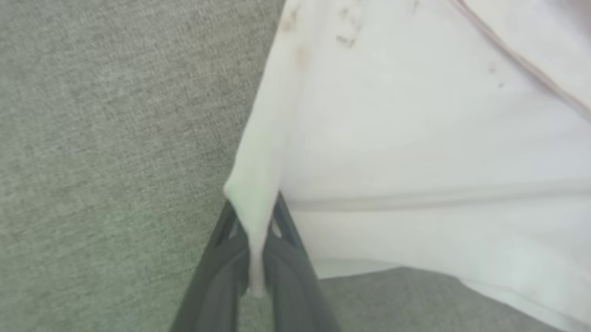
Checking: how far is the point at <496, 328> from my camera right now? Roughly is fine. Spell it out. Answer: Eleven centimetres.
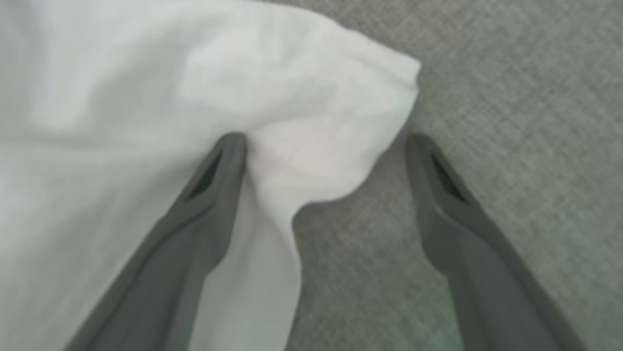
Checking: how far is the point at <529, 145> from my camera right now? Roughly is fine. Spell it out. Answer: Nine centimetres.
